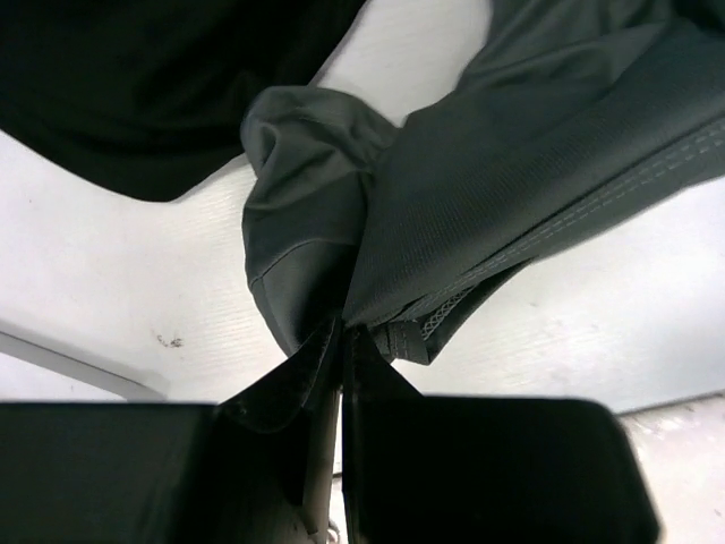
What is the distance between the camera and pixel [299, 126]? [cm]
23
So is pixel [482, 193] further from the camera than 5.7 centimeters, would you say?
yes
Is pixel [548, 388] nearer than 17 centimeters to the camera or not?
no
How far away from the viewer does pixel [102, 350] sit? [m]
0.30
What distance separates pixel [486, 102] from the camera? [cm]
21
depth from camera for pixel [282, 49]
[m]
0.23
